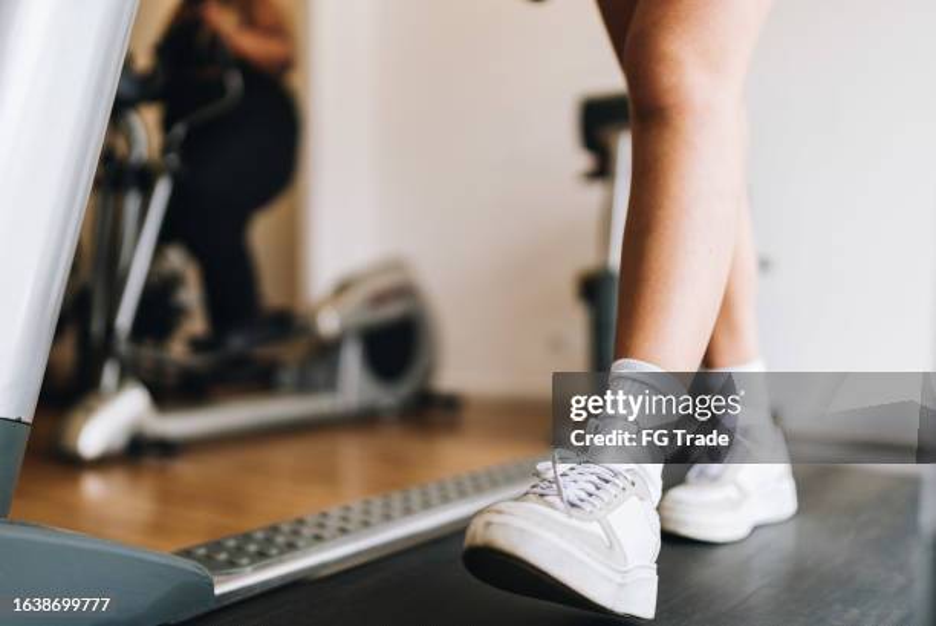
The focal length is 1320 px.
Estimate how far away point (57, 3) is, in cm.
129.6
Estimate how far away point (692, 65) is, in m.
1.362
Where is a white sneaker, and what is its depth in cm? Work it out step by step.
Position in the image: (572, 541)
Edges: (465, 539), (658, 542)
Size in pixels = √((658 - 465)² + (542 - 539)²) = 193 px
Physical size ≈ 18.2 cm
Depth = focal length · physical size / size in pixels = 1320 · 18.2 / 193 = 124.5 cm
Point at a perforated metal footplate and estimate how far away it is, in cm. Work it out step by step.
Position in the image: (352, 533)
Edges: (211, 573), (529, 478)
Size in pixels = √((529 - 211)² + (573 - 478)²) = 332 px
Physical size ≈ 41.2 cm
Depth = focal length · physical size / size in pixels = 1320 · 41.2 / 332 = 163.8 cm
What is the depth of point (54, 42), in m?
1.298
